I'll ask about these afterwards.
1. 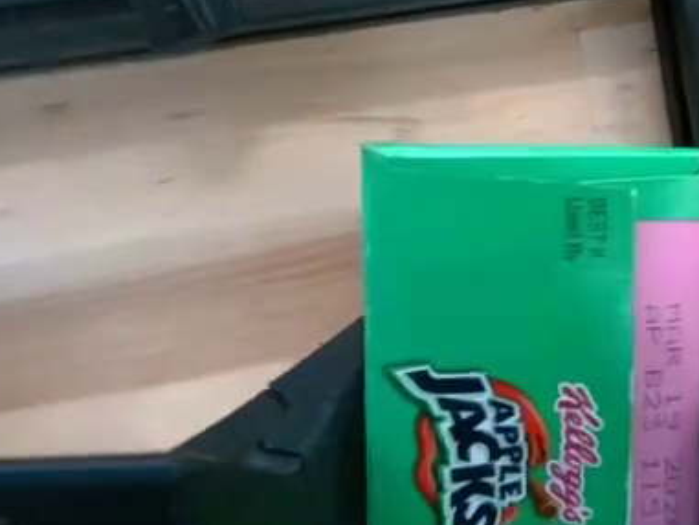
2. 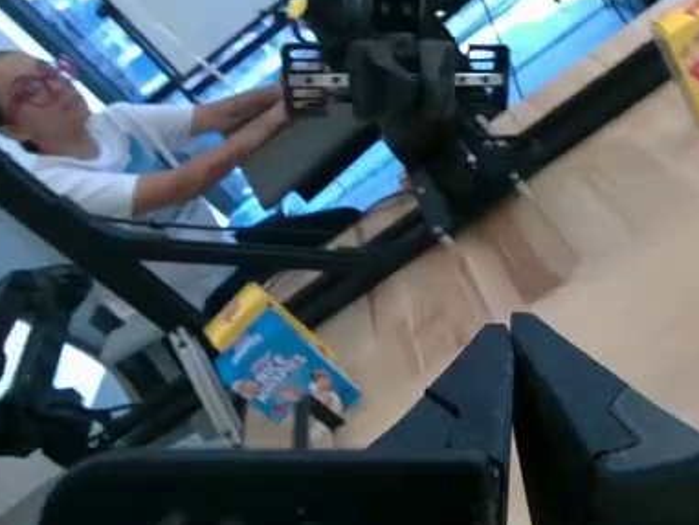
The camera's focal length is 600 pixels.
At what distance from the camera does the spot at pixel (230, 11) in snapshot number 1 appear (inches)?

6.3

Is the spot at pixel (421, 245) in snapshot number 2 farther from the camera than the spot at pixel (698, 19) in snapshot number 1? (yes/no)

Yes

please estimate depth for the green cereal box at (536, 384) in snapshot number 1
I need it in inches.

2.6

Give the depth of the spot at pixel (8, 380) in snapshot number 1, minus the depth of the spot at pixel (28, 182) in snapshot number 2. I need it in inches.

-17.3

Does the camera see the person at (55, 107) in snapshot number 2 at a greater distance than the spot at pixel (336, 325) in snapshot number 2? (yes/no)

Yes

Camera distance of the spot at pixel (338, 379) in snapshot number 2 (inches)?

23.7

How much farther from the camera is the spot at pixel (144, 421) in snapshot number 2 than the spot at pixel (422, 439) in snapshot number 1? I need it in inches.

30.6

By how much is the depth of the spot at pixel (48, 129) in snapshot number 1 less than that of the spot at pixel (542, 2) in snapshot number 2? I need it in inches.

109.6

